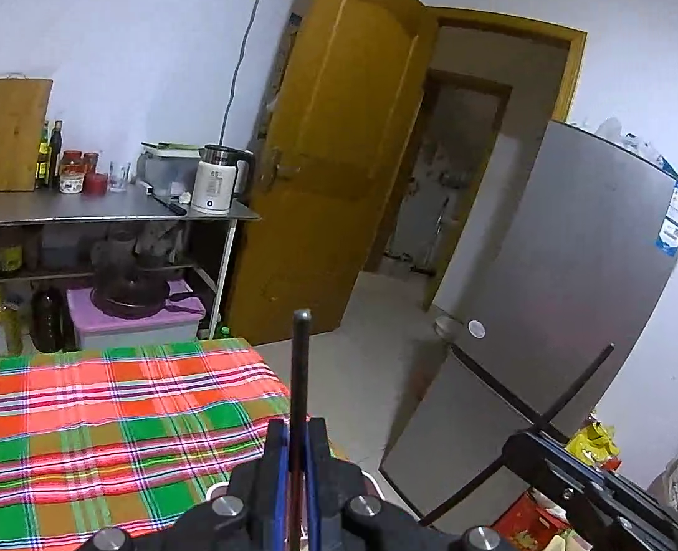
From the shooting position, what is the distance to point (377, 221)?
83.44 inches

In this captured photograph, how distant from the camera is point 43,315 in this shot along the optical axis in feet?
3.982

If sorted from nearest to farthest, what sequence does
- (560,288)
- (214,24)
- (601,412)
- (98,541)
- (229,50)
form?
(98,541)
(560,288)
(601,412)
(214,24)
(229,50)

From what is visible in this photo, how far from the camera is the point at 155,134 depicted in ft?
4.617

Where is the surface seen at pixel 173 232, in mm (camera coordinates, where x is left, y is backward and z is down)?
(694, -1524, -200)

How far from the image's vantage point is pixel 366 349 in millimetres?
2236

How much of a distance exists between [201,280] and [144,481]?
1298 mm

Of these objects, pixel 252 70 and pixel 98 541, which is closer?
pixel 98 541

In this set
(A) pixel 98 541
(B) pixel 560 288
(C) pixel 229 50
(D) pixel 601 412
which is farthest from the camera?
(C) pixel 229 50

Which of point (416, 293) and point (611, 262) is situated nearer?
point (611, 262)

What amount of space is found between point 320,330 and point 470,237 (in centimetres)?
144.0

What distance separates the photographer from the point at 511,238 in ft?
3.354

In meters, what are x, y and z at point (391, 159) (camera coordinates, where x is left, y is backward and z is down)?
(-0.284, -1.952, -0.611)

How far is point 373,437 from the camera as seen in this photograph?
1561 mm

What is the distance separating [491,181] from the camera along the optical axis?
268.5 cm

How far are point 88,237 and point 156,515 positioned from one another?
51.61 inches

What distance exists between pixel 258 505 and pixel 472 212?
299.4 centimetres

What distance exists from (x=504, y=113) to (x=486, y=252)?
1083 millimetres

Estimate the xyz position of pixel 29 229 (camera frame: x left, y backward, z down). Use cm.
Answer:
(113.1, -108.4, -22.0)

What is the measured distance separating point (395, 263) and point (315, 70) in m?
2.525

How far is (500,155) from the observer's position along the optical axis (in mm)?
2603

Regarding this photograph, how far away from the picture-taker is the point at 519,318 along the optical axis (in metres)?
1.007
